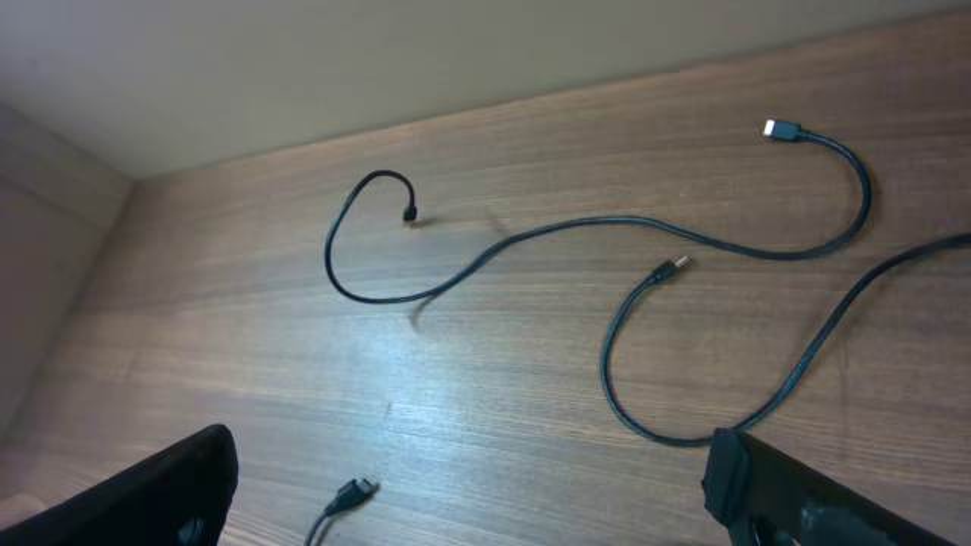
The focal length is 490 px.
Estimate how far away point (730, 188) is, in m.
0.436
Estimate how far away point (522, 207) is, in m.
0.527
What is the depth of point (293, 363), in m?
0.576
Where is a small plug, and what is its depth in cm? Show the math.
Position in the image: (358, 490)
Endpoints: (325, 512), (370, 482)
Span in pixels = √((370 - 325)² + (512 - 482)²) = 54 px
True span ≈ 5.2 cm
Depth = focal length × true span / span in pixels = 490 × 5.2 / 54 = 47.2 cm
